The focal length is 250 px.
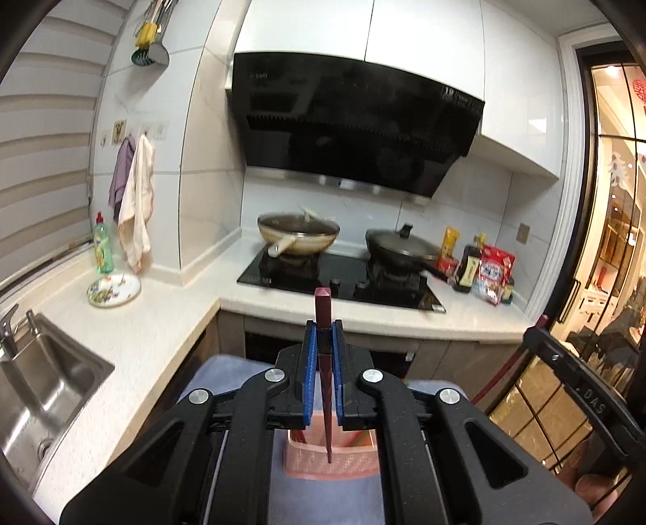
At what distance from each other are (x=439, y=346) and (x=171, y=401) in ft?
2.746

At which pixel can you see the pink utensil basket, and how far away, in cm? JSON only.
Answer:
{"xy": [331, 460], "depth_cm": 27.2}

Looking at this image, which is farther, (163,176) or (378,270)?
(378,270)

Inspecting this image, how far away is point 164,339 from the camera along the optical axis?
0.482 meters

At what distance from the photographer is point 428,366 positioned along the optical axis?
81.3 centimetres

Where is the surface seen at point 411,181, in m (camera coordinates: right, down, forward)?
(0.394, -0.363, 1.033)

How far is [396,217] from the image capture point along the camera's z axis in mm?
1201

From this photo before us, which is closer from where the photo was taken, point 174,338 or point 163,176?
point 174,338

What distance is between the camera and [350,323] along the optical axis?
2.380 feet

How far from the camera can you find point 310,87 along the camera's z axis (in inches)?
26.59

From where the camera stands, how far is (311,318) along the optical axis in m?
0.719

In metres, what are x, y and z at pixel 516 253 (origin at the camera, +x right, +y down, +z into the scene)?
(1.021, -0.044, 1.028)

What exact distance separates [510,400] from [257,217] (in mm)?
1825

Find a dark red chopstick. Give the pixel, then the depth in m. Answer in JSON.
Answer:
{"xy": [323, 306], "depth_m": 0.113}

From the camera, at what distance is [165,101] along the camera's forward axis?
50.5 centimetres

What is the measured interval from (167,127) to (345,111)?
573 millimetres

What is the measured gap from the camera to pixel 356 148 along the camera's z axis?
94.3cm

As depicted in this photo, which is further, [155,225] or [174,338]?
[155,225]

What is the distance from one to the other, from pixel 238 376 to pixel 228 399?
522 mm
